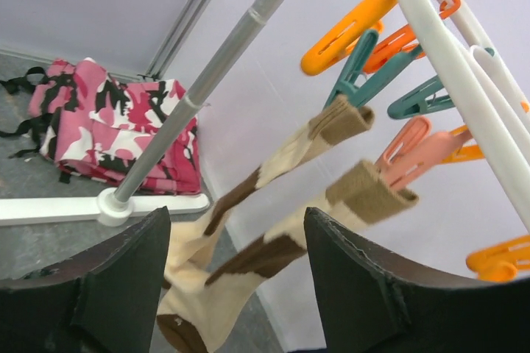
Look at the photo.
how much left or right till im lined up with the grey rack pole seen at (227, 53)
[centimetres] 1.1 centimetres left
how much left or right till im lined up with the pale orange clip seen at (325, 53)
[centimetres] 5.4 centimetres right
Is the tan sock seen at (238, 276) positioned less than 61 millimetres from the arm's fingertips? no
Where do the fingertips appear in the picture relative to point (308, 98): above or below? below
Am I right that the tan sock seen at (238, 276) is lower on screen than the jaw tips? yes
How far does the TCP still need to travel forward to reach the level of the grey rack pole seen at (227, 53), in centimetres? 21.3 centimetres
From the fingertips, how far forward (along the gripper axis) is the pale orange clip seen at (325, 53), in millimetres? 100 millimetres
